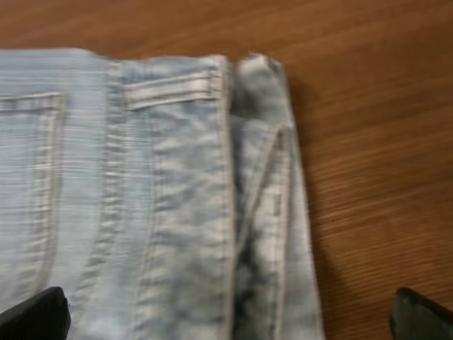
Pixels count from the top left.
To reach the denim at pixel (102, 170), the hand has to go left.
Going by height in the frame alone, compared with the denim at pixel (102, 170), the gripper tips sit lower.
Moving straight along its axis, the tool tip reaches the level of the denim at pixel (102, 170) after 12 centimetres.
